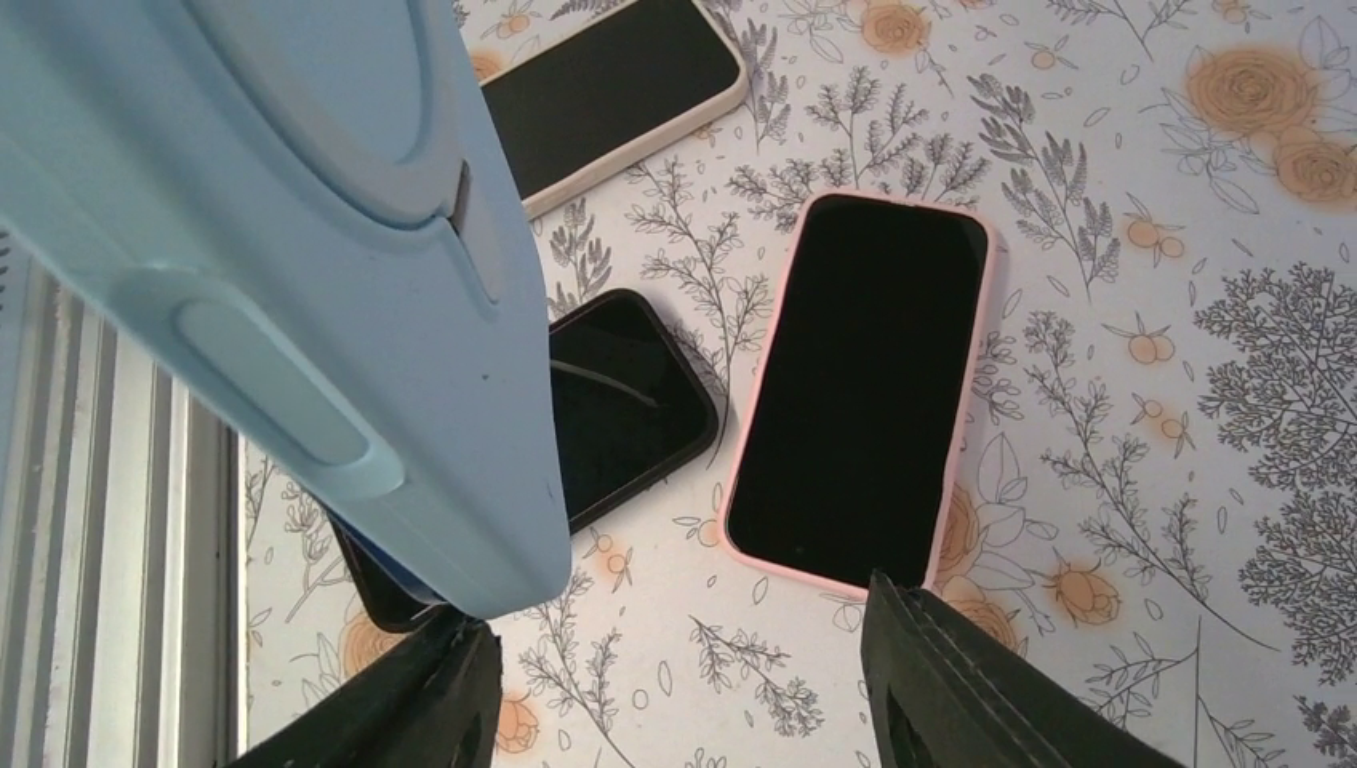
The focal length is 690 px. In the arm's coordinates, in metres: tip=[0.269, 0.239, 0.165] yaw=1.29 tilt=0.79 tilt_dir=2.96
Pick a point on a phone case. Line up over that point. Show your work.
Phone case: at (812, 580)
Where the gripper would land: (747, 634)
Offset right in the image: about 0.023 m
Offset up in the image: about 0.018 m
Image right, in the arm's axes = (cos(yaw), sin(yaw)) = (cos(1.29), sin(1.29)) = (0.277, 0.961)
Image up, in the arm's axes = (-sin(yaw), cos(yaw)) = (-0.961, 0.277)
Move = offset right * image right + offset up * image up = 0.023 * (0.277, 0.961) + 0.018 * (-0.961, 0.277) = (-0.011, 0.027) m
Goal = tip + move = (0.269, 0.239) + (-0.011, 0.027) = (0.258, 0.266) m
Length of the move = sqrt((-0.011)^2 + 0.027^2) = 0.029 m
Lined up to begin with (within 0.02 m)? 0.029 >= 0.02, so no
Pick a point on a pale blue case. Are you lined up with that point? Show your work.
Pale blue case: at (242, 135)
Where the gripper would land: (747, 634)
Offset right in the image: about -0.024 m
Offset up in the image: about 0.034 m
Image right, in the arm's axes = (cos(yaw), sin(yaw)) = (cos(1.29), sin(1.29)) = (0.277, 0.961)
Image up, in the arm's axes = (-sin(yaw), cos(yaw)) = (-0.961, 0.277)
Move = offset right * image right + offset up * image up = -0.024 * (0.277, 0.961) + 0.034 * (-0.961, 0.277) = (-0.039, -0.014) m
Goal = tip + move = (0.269, 0.239) + (-0.039, -0.014) = (0.230, 0.225) m
Length of the move = sqrt((-0.039)^2 + (-0.014)^2) = 0.041 m
Lined up (within 0.02 m)? 0.041 >= 0.02, so no
